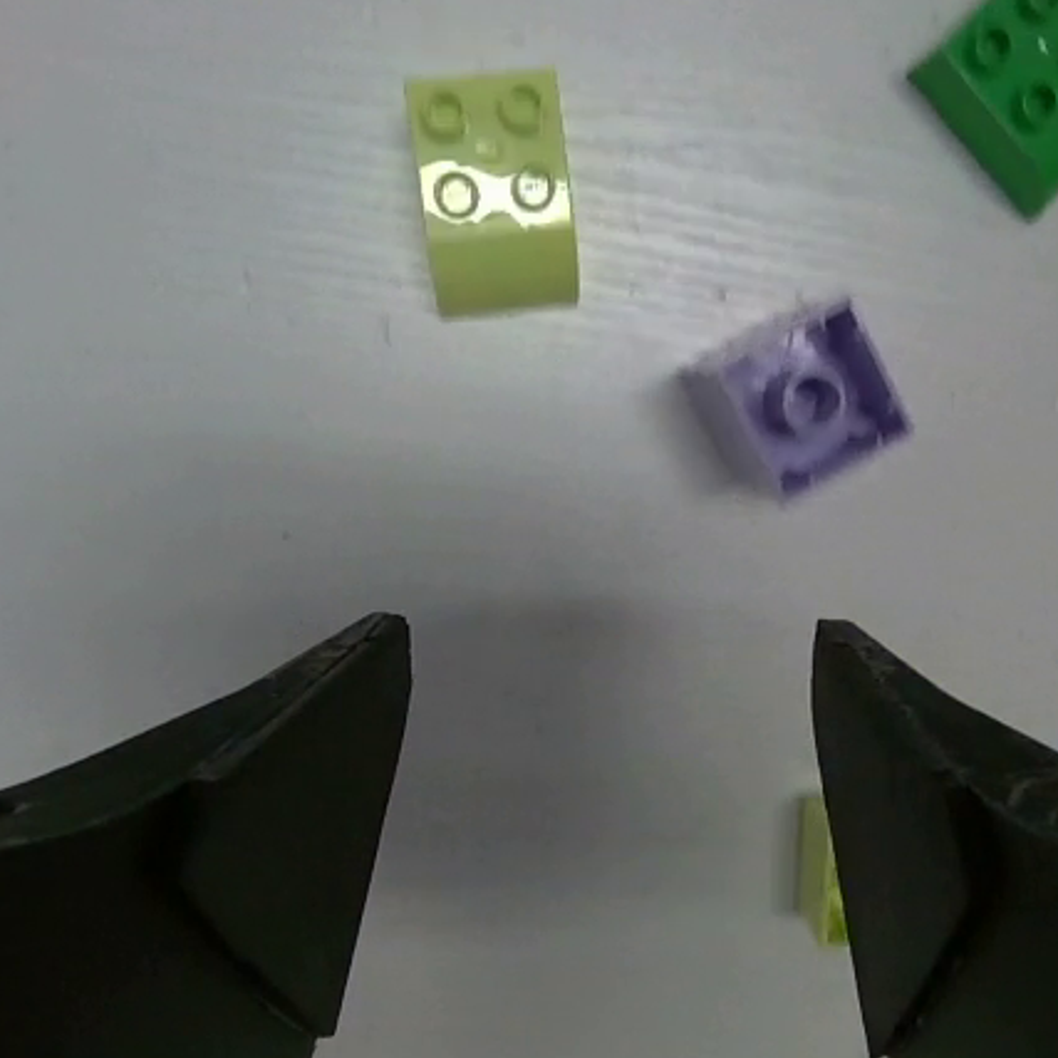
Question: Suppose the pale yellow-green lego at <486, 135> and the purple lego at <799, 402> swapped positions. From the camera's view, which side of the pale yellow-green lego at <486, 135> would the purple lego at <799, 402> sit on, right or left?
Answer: left

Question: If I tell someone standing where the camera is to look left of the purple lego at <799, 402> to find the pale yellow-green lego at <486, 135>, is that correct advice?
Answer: yes

